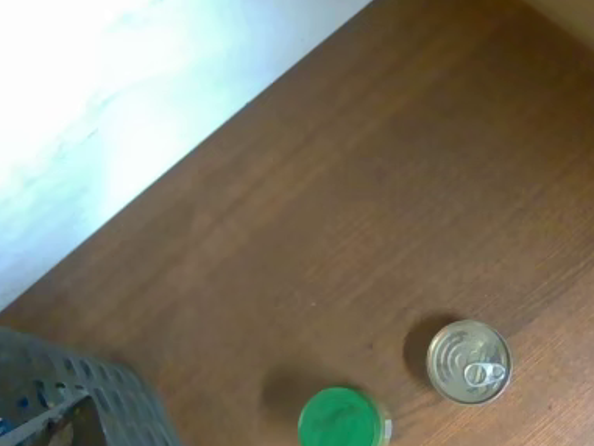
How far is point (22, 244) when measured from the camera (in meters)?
0.626

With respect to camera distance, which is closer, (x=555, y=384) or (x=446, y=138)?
(x=555, y=384)

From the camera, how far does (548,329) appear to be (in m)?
0.449

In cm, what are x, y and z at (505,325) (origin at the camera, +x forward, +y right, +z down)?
(46.4, 20.2, 9.9)

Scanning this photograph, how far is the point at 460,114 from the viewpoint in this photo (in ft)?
1.823

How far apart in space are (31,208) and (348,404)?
1.354ft

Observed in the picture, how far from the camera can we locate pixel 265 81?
0.654 meters

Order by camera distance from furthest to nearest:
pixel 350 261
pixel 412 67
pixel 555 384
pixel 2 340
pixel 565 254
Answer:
1. pixel 412 67
2. pixel 350 261
3. pixel 565 254
4. pixel 555 384
5. pixel 2 340

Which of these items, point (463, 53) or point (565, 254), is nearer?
point (565, 254)

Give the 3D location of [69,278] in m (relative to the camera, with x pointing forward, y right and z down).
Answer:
(0.659, -0.275, 0.068)

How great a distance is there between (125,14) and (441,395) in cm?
46.4

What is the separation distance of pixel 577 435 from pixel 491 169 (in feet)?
0.896

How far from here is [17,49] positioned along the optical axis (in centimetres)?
47.1

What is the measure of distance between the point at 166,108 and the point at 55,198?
0.158m

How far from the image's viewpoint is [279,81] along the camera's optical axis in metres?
0.656

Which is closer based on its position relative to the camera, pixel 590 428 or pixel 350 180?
pixel 590 428

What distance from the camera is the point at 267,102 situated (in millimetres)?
651

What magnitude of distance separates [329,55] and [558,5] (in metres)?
0.274

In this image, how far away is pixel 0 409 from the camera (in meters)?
0.331

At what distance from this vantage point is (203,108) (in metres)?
0.628

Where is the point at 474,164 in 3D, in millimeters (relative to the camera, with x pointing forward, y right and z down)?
(530, 193, -64)

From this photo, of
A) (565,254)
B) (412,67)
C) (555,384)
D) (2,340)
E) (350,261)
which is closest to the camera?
(2,340)

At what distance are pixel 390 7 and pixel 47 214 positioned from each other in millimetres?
480
